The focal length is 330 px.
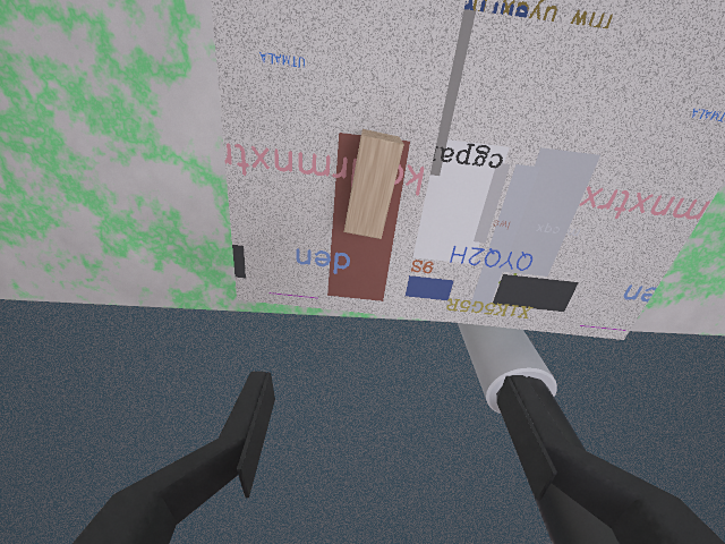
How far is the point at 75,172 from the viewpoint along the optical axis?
0.325 metres

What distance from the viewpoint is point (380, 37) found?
0.267 m

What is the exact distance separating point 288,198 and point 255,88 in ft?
0.323

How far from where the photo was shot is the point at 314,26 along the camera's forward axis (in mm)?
264

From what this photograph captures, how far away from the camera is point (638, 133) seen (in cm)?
29.6

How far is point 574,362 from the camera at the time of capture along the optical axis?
1653 millimetres

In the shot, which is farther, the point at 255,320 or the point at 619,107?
the point at 255,320

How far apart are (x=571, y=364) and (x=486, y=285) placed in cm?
163.9

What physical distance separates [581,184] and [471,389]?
1.650m

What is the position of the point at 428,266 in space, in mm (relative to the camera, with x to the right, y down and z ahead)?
(73, -6, 365)

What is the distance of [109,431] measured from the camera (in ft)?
6.552

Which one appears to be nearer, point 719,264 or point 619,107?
point 619,107

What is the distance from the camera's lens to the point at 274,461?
83.05 inches

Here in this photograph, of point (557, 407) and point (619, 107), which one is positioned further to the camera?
point (557, 407)

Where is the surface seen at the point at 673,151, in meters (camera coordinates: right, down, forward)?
(0.285, -0.111, 0.303)

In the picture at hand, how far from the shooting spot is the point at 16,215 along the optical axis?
34.8 centimetres

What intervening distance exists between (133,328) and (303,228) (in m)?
1.678
